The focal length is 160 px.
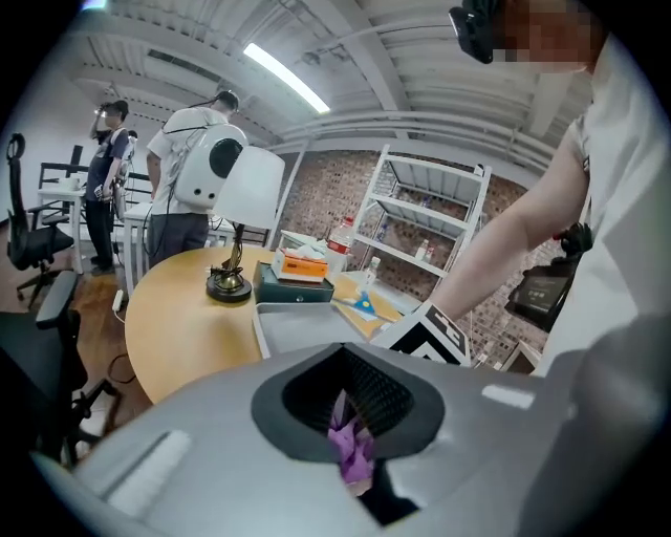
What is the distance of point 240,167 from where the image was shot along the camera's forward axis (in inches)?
11.53

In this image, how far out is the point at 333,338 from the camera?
15.32 inches

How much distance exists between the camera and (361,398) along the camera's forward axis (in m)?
0.08

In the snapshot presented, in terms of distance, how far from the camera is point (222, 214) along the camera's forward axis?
0.29 meters

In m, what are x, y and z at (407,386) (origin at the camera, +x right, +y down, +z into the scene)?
(0.029, 0.051, 0.056)

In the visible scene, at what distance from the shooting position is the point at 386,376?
0.216ft

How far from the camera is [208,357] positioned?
204 mm

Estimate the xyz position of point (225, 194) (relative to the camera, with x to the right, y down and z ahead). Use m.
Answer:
(-0.254, -0.163, 0.288)

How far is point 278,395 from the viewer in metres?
0.05

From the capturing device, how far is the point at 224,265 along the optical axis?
39.0 cm

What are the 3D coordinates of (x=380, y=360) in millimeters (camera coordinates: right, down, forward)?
(22, 52, 81)

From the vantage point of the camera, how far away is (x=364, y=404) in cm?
7.9
